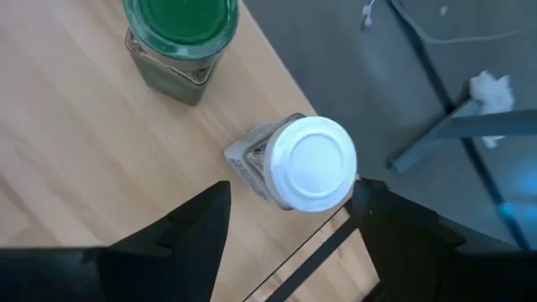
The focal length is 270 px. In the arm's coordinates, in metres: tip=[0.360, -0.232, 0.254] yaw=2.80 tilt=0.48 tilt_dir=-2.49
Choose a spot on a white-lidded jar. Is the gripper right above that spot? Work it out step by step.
White-lidded jar: pixel (315, 162)
Spot straight below the gripper: (282, 191)
Gap right in the picture ≈ 0.016 m
Gap up in the picture ≈ 0.013 m
Picture right, in the arm's axes = (cos(yaw), sin(yaw)) = (cos(2.80), sin(2.80)) = (-0.942, 0.335)
Picture up, in the arm's axes = (-sin(yaw), cos(yaw)) = (-0.335, -0.942)
Move = gap right · picture right + gap up · picture up = 0.016 · (-0.942, 0.335) + 0.013 · (-0.335, -0.942) = (-0.019, -0.007) m
Target = tip + move = (0.360, -0.232) + (-0.019, -0.007) = (0.341, -0.239) m
Length of the move = √((-0.019)² + (-0.007)²) = 0.02025 m
Lined up (within 0.02 m)? 0.02025 ≥ 0.02, so no
